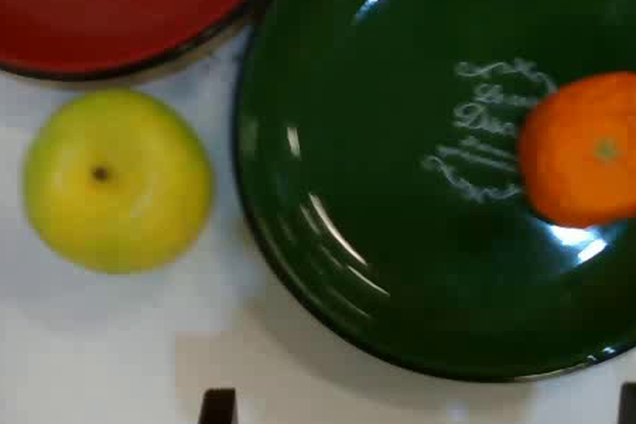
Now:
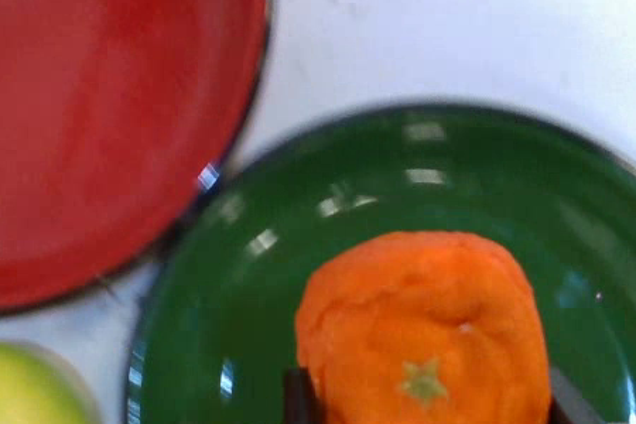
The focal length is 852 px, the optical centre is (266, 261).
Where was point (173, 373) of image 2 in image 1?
[272, 116]
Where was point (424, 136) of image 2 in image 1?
out of view
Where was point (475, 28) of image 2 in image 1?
out of view
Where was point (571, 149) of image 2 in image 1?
out of view
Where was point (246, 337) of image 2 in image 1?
[334, 82]
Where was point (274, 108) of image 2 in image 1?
out of view
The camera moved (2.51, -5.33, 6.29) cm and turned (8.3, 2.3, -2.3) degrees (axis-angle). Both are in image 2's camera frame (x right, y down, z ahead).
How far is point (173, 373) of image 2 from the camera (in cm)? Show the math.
Same point in image 1: (272, 116)
Lens distortion: small
Corrected for the turn = (272, 116) rotated by (-8.3, -2.3, 2.3) degrees = (241, 240)
Parallax in y = 240 - 373 = -133 px
Pixels from centre = 240 - 261 = -21 px
Depth = (focal length · move down - pixels from centre · move ahead) / parallax = (852 · (-5.33) - (-21) · 6.29) / (-133) = (-4541.16 - (-132.09)) / (-133) = -4409.07 / (-133) = 33.2 cm
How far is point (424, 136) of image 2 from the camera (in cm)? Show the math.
Same point in image 1: out of view, so can't triangulate
Depth ≈ 31.4 cm
